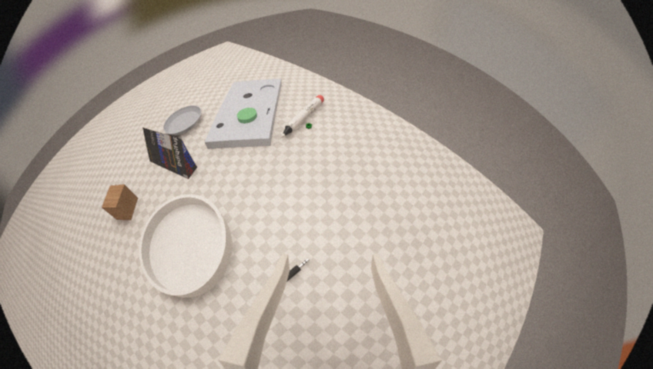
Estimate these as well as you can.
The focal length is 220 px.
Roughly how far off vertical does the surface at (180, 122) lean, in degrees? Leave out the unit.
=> 90
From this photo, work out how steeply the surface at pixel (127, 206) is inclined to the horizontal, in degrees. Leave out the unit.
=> 90
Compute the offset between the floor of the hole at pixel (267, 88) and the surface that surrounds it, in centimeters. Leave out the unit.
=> 0.4
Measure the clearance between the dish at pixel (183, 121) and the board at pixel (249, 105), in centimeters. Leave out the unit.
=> 3.7
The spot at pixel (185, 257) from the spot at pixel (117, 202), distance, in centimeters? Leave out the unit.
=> 13.4
